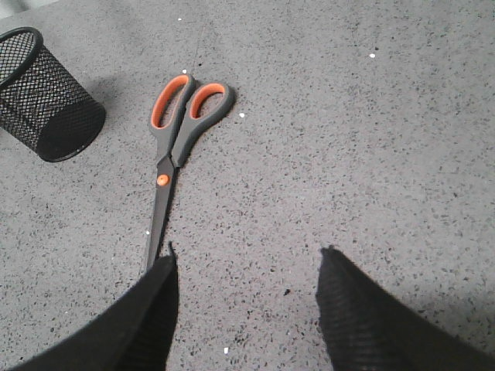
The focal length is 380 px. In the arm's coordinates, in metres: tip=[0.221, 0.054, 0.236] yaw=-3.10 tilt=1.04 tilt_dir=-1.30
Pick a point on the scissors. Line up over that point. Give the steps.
Scissors: at (179, 133)
Going straight down, the gripper lands at: (333, 357)
Offset right in the image ~ -0.102 m
Offset up in the image ~ 0.186 m
Image right, in the arm's axes = (cos(yaw), sin(yaw)) = (cos(-3.10), sin(-3.10)) = (-0.999, -0.042)
Image up, in the arm's axes = (-sin(yaw), cos(yaw)) = (0.042, -0.999)
Move = offset right * image right + offset up * image up = -0.102 * (-0.999, -0.042) + 0.186 * (0.042, -0.999) = (0.110, -0.182) m
Target = tip + move = (0.221, 0.054) + (0.110, -0.182) = (0.331, -0.128) m
Length of the move = sqrt(0.110**2 + (-0.182)**2) = 0.213 m
Already lined up (within 0.02 m)? 0.213 >= 0.02, so no
